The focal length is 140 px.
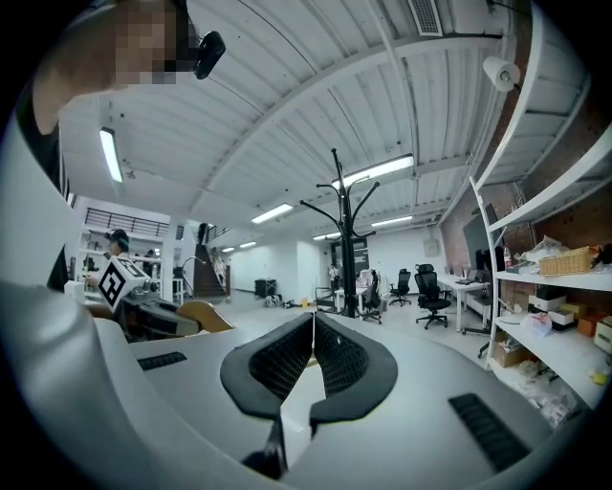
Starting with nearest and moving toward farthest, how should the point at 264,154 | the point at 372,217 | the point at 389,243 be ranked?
1. the point at 264,154
2. the point at 372,217
3. the point at 389,243

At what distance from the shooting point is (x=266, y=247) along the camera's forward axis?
5.620 metres

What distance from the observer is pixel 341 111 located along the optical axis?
129.3 centimetres

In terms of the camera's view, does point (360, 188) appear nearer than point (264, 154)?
No

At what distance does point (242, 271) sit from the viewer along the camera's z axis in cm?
598.6

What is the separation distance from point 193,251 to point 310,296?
15.757 feet

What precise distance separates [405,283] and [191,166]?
6.103 meters

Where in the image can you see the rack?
[346,238]

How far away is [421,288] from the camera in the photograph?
8.230 ft

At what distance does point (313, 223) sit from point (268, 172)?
2799mm

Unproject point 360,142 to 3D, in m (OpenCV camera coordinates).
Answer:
(0.689, -1.428, 1.741)

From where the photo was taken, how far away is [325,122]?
1.446 metres

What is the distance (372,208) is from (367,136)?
8.570ft

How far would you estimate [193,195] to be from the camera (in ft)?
8.909

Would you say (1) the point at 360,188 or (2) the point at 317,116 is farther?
(1) the point at 360,188

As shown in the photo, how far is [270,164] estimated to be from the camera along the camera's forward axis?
213.7 cm

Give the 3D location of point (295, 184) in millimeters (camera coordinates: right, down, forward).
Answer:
(-304, -1172, 2743)

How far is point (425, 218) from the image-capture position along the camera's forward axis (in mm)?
4120
